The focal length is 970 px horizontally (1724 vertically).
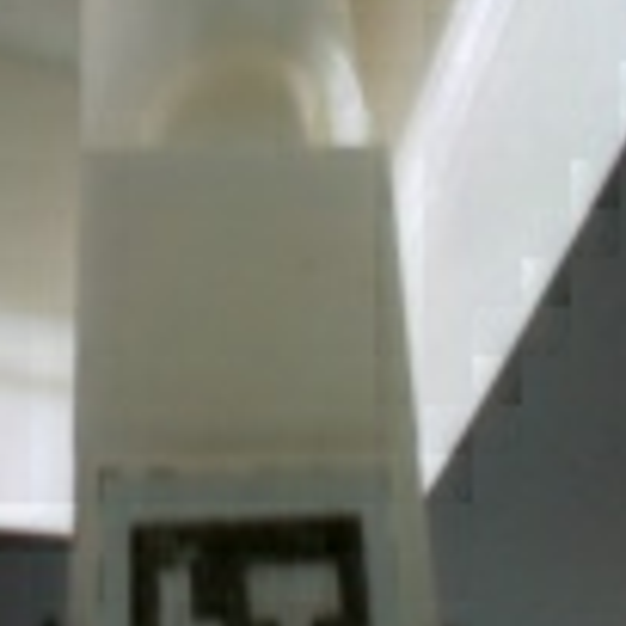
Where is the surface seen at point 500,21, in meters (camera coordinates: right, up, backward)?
(0.020, 0.018, -0.107)

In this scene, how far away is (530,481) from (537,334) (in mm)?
32

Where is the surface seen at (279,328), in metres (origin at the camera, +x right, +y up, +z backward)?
(-0.003, -0.001, -0.078)

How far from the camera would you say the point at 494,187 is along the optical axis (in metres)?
0.12

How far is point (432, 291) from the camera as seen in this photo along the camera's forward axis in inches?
5.07

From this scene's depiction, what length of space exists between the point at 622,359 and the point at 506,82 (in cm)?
9.7

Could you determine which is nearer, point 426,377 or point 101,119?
point 101,119

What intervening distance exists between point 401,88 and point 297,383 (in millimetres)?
42

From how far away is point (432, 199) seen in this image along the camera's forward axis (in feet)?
0.39

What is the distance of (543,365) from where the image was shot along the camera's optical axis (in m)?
0.20

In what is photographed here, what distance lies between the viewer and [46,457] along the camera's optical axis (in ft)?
0.43

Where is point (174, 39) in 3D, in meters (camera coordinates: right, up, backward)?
(-0.014, 0.016, -0.099)

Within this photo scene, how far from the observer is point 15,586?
20.3 centimetres

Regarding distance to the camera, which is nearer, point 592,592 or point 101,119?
point 101,119

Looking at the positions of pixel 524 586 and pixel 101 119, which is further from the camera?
pixel 524 586

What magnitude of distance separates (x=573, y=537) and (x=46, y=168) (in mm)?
147

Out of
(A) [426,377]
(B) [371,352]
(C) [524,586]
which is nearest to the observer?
(B) [371,352]

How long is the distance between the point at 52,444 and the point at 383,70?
53mm

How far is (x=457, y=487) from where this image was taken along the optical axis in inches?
8.36

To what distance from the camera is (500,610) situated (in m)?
0.24

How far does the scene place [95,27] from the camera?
0.11 meters

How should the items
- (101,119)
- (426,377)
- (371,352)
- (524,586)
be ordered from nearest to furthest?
(371,352)
(101,119)
(426,377)
(524,586)
